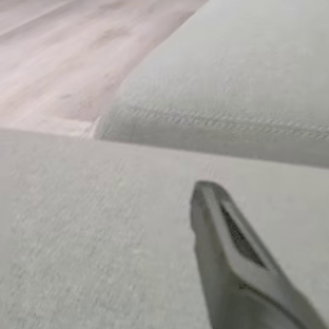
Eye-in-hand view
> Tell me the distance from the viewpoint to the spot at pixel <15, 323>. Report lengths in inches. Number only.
7.9
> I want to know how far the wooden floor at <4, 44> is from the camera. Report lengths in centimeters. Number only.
190.1
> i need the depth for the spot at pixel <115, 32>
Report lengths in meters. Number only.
2.026
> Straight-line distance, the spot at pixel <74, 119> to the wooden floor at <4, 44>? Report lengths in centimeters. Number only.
77.8
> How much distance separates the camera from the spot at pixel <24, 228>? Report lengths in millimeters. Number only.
261
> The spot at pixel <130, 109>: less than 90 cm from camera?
yep
